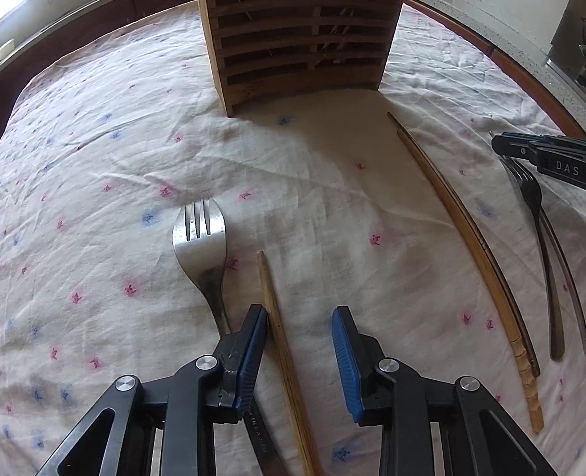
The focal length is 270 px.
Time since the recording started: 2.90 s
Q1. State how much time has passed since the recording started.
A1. 2.90 s

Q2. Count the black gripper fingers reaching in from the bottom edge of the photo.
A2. Two

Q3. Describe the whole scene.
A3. A black gripper reaches over a pale cloth dotted with small red and blue marks, with a thin wooden stick by its left finger. A fork with a dark handle lies to the left, and more slim sticks and dark utensils are on the right. A ribbed wooden object stands at the top.

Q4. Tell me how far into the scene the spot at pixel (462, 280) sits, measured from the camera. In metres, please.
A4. 0.136

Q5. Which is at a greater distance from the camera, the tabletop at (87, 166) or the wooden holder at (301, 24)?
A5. tabletop

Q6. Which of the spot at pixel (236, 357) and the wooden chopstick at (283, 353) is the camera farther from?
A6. wooden chopstick at (283, 353)

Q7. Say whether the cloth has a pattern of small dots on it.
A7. Yes

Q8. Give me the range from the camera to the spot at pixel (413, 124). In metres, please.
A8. 0.196

